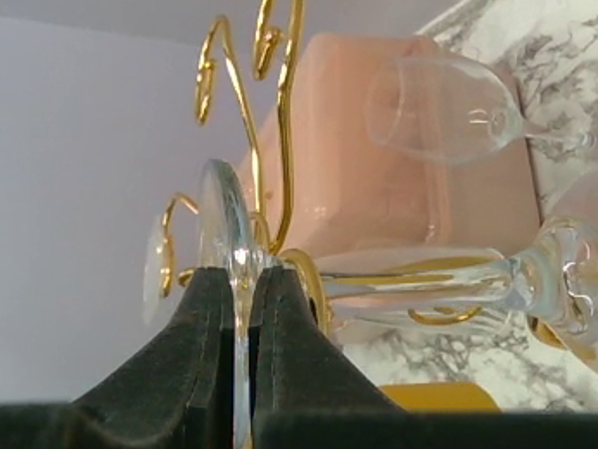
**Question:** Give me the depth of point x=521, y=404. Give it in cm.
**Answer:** Roughly 61.0 cm.

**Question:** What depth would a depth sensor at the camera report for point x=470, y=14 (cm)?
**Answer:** Roughly 76.5 cm.

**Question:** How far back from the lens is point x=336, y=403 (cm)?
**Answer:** Roughly 7.6 cm.

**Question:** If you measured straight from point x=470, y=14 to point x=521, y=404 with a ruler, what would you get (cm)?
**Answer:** Roughly 42.7 cm.

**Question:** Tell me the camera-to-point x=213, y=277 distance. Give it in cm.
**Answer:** Roughly 13.0 cm.

